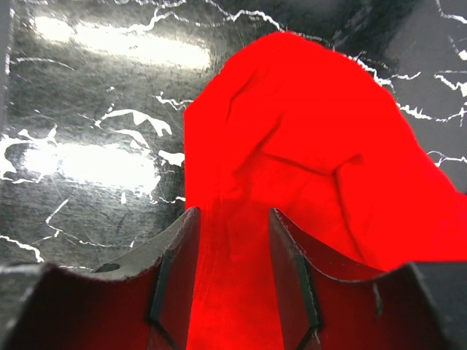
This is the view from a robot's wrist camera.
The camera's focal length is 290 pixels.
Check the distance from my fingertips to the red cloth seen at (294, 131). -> 5.7 centimetres
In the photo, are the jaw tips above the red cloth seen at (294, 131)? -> no
